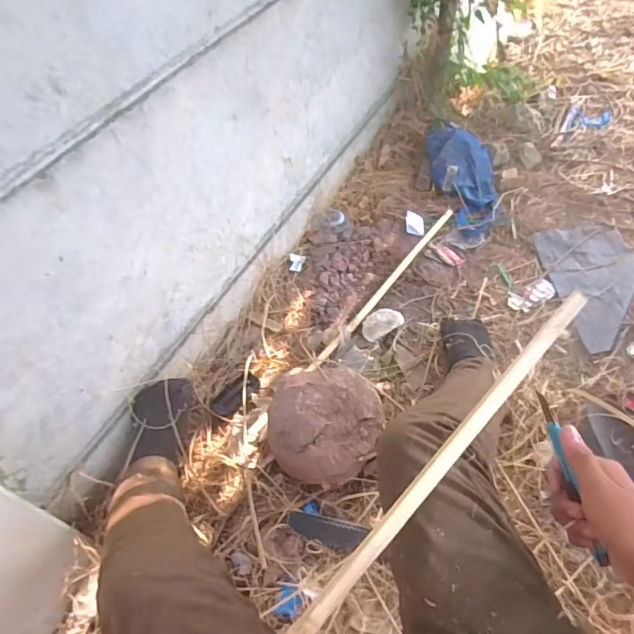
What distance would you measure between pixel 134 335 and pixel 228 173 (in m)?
0.374

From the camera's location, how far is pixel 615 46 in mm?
1670

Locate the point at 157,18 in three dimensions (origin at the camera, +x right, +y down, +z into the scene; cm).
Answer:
(-23.0, -43.5, 80.3)

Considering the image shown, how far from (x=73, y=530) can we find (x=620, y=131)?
64.65 inches

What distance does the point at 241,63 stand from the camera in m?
0.968

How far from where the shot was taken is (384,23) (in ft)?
4.495

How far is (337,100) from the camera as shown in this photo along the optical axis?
1311mm

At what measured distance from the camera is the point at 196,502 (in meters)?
0.900

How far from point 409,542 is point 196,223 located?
73.9cm

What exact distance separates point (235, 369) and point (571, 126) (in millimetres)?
1201

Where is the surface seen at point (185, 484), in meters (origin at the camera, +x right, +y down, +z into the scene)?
(-0.244, 0.318, 0.911)

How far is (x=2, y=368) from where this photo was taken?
72.6 centimetres

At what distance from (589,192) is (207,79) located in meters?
0.956

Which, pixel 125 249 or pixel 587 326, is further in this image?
pixel 587 326

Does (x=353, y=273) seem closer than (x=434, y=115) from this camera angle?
Yes

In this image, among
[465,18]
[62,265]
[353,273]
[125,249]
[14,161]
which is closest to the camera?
[14,161]

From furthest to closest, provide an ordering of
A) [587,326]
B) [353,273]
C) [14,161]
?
[353,273] → [587,326] → [14,161]

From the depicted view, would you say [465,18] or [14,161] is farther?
[465,18]

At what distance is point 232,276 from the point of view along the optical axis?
1114 millimetres

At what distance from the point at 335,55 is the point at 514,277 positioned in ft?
2.275

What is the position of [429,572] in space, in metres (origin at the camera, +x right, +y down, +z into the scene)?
(0.106, 0.241, 0.424)

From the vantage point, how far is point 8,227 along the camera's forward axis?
2.265ft

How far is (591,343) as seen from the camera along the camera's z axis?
3.093 ft
